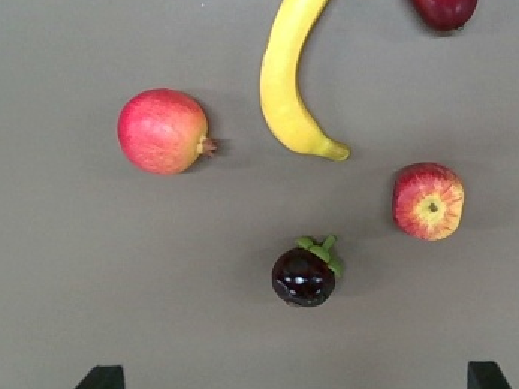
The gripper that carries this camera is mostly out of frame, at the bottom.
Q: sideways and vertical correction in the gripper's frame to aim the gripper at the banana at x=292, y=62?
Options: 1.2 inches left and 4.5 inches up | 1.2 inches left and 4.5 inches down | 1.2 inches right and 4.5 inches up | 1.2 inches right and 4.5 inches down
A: 1.2 inches left and 4.5 inches up
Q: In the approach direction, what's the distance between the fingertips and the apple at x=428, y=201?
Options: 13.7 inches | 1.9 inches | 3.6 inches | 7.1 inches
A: 13.7 inches
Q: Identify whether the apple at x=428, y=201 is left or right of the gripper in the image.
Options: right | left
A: right
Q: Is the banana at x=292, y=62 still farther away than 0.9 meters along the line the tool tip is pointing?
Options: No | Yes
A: No
